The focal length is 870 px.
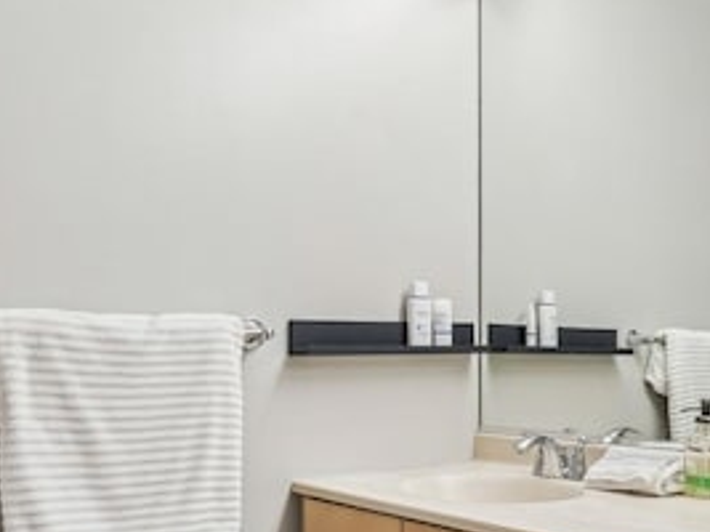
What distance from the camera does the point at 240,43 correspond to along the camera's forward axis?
1.84 m

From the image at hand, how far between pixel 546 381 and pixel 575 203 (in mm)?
431

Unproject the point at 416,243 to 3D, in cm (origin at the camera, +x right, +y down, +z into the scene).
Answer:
(15, -5, 205)

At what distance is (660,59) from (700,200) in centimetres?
35

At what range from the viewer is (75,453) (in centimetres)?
146

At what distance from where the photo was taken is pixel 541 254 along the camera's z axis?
209 cm

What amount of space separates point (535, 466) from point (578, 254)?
1.67ft

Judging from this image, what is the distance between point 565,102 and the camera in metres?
2.09

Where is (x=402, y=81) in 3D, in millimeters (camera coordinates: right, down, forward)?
(120, -417, 2066)

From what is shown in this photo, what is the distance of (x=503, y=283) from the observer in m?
2.13

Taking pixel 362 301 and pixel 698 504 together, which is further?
pixel 362 301

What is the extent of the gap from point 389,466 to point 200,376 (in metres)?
0.57

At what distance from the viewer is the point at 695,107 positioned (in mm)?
1815

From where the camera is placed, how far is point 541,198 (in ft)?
6.89

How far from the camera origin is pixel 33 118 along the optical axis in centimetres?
161

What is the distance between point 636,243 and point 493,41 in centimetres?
65

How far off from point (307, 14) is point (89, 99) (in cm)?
51

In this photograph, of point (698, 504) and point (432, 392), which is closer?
point (698, 504)

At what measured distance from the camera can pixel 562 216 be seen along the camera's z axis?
206cm

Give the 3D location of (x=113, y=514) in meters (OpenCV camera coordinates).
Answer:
(-0.40, 0.42, 1.49)

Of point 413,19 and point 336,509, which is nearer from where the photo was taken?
point 336,509
